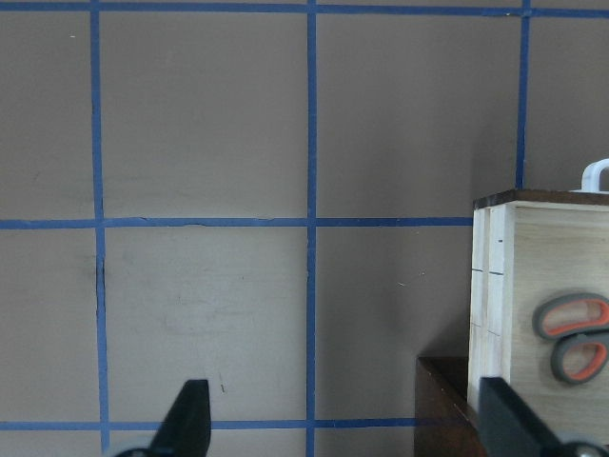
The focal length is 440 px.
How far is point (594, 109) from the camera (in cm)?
51.0
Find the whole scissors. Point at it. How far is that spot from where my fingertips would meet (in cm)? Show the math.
Where the fingertips would meet: at (341, 388), depth ≈ 16.0 cm
Whole scissors: at (580, 333), depth ≈ 39.3 cm
Ahead = object depth − fingertip depth = 39.3 − 16.0 = 23.3 cm
Right of the fingertips ≈ 23.2 cm
Down from the fingertips ≈ 3.6 cm
Straight-line distance = √(ahead² + right² + down²) = √(23.3² + 23.2² + 3.6²) = 33.1 cm
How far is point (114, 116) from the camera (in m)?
0.498
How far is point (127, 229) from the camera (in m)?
0.505
